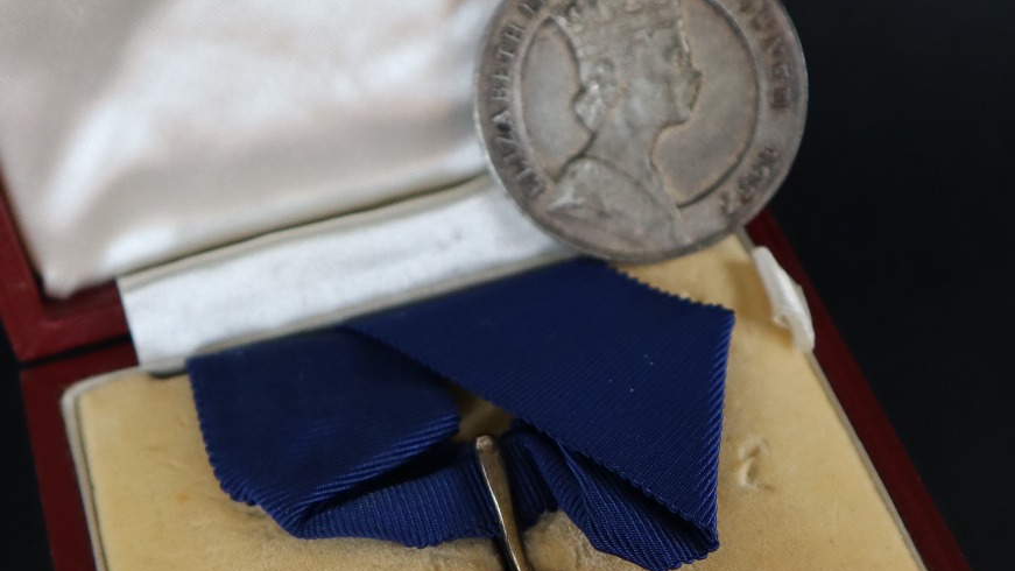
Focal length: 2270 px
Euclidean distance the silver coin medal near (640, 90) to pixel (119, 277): 6.7 cm.
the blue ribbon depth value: 26.9 cm.
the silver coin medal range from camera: 27.3 cm.
